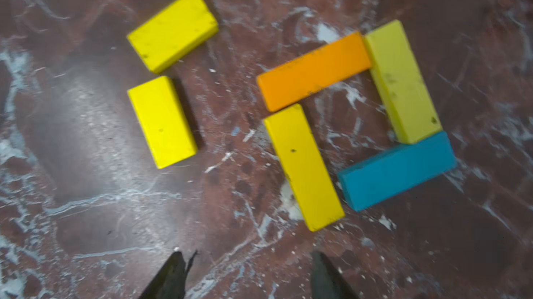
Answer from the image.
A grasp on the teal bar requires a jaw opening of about 1.3 inches.
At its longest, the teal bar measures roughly 3.7 inches.
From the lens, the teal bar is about 7.7 inches away.
